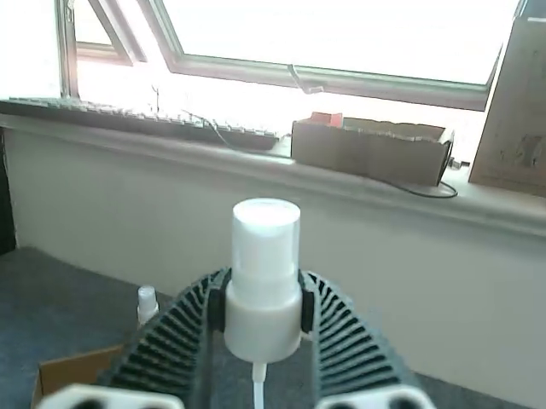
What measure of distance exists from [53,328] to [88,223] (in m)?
0.19

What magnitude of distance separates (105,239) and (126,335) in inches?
7.61

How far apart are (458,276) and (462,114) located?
398 millimetres

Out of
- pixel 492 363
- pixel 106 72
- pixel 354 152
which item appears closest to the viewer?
pixel 354 152

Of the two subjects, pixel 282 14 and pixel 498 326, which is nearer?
pixel 498 326

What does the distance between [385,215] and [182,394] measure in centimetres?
43.3

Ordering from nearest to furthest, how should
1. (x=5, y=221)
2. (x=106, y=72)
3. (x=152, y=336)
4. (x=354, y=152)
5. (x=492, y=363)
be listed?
(x=152, y=336) < (x=354, y=152) < (x=492, y=363) < (x=5, y=221) < (x=106, y=72)

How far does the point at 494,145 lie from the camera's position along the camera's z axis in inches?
17.53

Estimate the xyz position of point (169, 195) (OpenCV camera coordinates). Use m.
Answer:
(-0.174, -0.015, 0.591)

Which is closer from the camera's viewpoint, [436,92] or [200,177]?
[200,177]

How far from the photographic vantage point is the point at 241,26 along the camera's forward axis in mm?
842

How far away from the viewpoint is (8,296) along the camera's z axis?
604 millimetres

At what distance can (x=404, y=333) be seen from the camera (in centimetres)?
52.2

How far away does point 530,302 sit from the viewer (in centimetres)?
45.4

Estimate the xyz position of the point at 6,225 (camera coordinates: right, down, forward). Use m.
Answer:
(-0.522, 0.039, 0.728)

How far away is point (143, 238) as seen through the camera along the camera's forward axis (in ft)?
2.08

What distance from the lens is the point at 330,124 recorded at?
0.46 metres

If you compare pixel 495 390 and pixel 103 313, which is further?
pixel 103 313

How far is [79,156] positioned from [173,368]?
0.64 m

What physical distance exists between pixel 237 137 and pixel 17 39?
49.3 cm

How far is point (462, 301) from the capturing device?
1.581ft

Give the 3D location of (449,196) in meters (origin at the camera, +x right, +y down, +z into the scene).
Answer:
(0.180, -0.009, 0.419)

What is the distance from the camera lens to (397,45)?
2.442 feet
